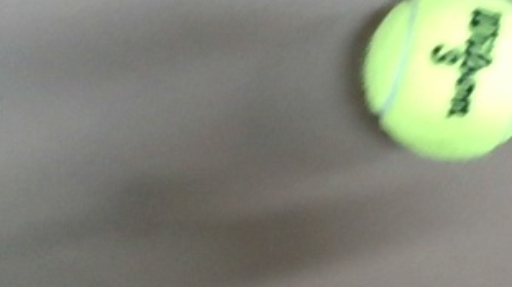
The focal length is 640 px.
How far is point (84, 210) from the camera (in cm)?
28.7
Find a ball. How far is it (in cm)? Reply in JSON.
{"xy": [453, 71], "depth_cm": 22.8}
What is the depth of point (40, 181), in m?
0.283
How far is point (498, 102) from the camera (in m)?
0.231
